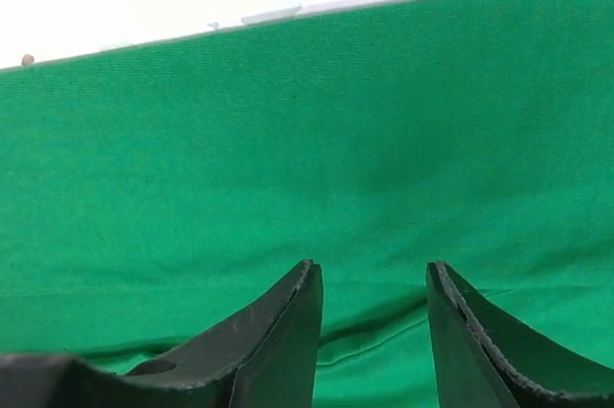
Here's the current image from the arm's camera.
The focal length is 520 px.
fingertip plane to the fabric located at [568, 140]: 1.3in
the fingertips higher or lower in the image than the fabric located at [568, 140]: Lower
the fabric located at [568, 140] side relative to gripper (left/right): Right
